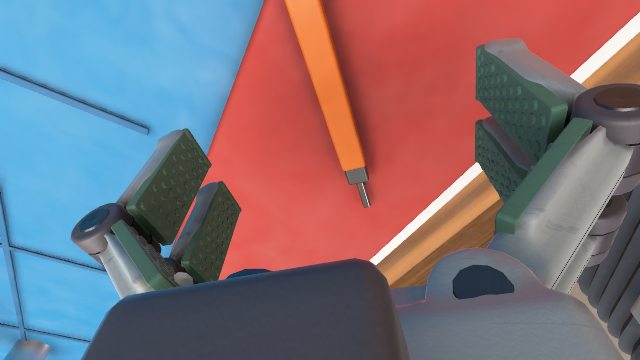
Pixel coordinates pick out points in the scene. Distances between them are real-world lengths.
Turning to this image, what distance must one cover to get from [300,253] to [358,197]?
0.283 feet

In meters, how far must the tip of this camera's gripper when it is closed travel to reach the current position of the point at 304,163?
0.089

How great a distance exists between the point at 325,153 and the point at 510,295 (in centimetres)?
17.7

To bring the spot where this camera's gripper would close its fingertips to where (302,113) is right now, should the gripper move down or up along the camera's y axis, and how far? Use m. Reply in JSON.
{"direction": "up", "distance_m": 0.026}

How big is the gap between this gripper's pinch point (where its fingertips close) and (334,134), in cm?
5.8

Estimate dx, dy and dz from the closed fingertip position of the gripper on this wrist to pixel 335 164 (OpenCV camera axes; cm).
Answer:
(0.4, 0.5, 8.8)

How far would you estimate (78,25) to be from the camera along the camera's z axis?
0.173 meters

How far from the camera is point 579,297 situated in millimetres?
1210

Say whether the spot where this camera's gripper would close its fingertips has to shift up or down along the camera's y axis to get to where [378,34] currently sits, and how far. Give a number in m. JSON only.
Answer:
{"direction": "up", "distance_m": 0.061}

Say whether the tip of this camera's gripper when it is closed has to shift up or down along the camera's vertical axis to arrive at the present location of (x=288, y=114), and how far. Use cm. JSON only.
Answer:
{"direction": "up", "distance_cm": 2.5}

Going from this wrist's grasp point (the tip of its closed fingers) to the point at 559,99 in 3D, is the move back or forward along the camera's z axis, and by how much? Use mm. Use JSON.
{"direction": "back", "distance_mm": 60}

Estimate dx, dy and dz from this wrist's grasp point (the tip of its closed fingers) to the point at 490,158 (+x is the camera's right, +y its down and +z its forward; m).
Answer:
(0.058, 0.007, -0.015)

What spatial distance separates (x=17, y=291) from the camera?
1.162 ft

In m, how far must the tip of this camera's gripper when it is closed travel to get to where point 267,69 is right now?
0.074

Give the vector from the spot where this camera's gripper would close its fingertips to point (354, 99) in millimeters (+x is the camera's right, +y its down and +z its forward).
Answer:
(14, -33, 55)

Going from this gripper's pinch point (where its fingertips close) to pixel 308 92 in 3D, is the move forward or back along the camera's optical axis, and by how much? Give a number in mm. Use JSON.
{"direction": "forward", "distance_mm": 53}

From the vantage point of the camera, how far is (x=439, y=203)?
0.256 metres

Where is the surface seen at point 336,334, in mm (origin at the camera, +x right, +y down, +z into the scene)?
(1, 12, 25)

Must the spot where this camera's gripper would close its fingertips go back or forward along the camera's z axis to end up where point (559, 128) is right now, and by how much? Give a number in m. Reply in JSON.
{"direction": "back", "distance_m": 0.059}

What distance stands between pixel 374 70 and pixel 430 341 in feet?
0.528
